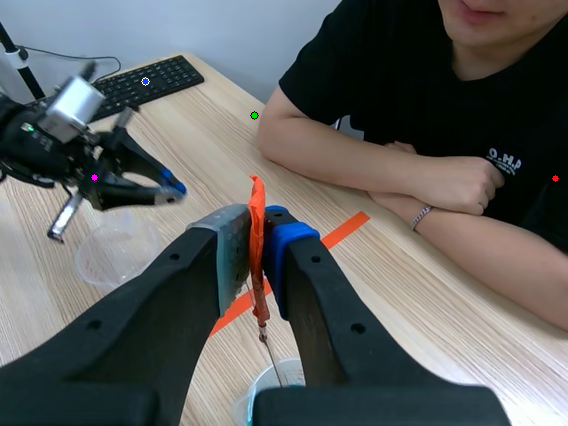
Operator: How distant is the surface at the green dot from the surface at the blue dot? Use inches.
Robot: Approximately 10.5 in
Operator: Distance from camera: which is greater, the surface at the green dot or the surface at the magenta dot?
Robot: The surface at the green dot
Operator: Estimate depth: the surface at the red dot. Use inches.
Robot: Approximately 16.5 in
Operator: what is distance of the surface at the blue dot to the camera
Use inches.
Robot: Approximately 29.8 in
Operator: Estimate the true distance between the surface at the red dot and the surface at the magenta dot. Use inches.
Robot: Approximately 20.3 in
